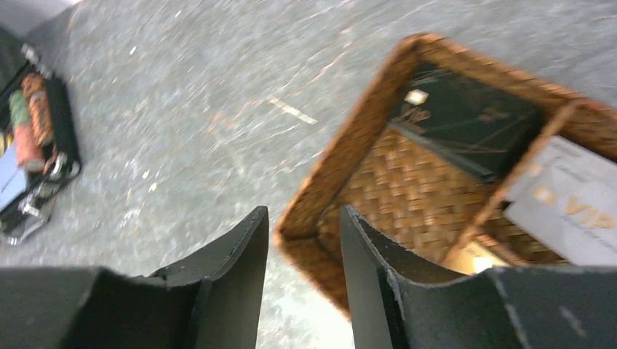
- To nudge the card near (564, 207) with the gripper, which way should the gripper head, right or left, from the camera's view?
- right
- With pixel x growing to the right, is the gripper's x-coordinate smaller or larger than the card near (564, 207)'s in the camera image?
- smaller
